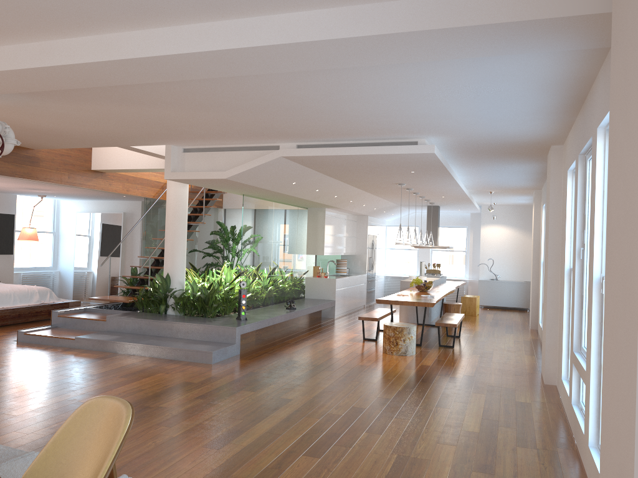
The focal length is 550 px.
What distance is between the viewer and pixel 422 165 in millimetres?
6868

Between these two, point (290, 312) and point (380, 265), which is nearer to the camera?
point (290, 312)

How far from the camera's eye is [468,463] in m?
3.84

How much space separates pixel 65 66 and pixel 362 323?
20.4 feet

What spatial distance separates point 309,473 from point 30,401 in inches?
113

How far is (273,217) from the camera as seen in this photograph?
998 cm

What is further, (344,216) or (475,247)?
(475,247)

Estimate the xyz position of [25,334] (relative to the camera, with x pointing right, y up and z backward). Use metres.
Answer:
(-4.06, -1.33, -7.66)

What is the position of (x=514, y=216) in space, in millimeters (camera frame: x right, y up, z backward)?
(5156, 582, -14540)

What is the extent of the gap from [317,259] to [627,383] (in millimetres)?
10420

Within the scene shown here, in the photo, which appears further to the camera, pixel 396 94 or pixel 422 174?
pixel 422 174

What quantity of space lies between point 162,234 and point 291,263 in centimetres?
261

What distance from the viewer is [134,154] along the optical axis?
8.59 metres

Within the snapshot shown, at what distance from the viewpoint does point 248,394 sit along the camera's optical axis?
5419 mm

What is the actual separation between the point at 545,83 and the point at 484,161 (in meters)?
3.61

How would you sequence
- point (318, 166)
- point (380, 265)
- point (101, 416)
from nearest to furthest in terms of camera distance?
point (101, 416)
point (318, 166)
point (380, 265)

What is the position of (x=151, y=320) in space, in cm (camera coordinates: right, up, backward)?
(-233, -113, -769)

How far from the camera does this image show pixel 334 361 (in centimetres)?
711

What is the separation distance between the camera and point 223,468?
3.62 metres

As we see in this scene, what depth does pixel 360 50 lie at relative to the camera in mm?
3207

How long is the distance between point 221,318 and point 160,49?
5.17 meters

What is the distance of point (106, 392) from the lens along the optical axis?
5.32m

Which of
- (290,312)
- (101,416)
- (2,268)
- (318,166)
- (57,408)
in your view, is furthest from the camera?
(2,268)
